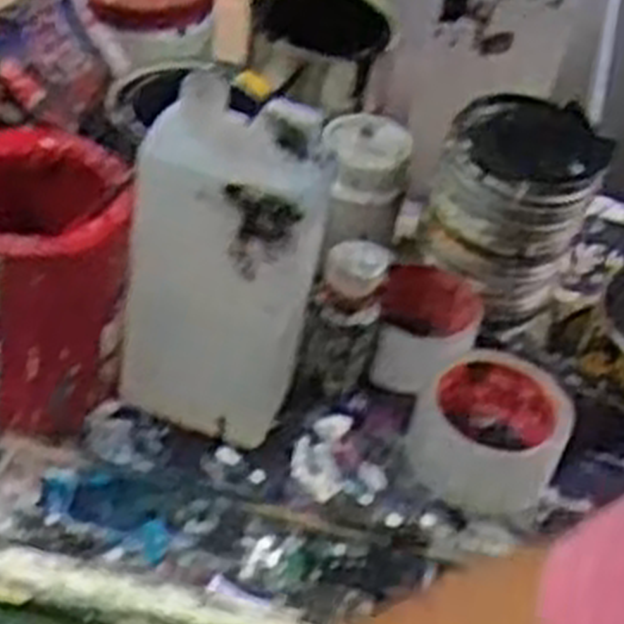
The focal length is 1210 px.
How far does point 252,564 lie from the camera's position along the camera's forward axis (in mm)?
697

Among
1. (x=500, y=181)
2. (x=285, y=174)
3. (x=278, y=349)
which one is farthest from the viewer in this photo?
(x=500, y=181)

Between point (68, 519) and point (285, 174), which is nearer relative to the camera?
point (285, 174)

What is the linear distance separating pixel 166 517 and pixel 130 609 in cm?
10.0

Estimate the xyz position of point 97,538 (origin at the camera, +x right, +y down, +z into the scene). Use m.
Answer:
(-0.122, 0.129, 0.687)

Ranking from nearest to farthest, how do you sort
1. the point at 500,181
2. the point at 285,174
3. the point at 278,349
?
the point at 285,174, the point at 278,349, the point at 500,181

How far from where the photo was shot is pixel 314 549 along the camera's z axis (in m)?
0.705

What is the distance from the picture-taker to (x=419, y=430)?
2.479 feet

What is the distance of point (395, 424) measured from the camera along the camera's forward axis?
0.758 m

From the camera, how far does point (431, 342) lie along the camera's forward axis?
2.469 feet

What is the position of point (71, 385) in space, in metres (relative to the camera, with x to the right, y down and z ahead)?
(-0.144, 0.044, 0.724)

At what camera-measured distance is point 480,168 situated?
2.536 feet

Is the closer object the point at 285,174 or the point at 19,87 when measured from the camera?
the point at 285,174

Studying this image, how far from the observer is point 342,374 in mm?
761

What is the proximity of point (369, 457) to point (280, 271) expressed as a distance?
156 millimetres

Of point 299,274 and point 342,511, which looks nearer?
point 299,274

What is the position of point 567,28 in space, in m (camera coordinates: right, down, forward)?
(0.180, -0.199, 0.849)

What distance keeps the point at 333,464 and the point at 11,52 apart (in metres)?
0.319

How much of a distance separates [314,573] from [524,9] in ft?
1.344

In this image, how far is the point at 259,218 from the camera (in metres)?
0.625

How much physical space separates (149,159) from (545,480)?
1.031ft

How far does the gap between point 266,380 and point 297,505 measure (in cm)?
7.9

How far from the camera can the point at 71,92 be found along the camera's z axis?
768 millimetres
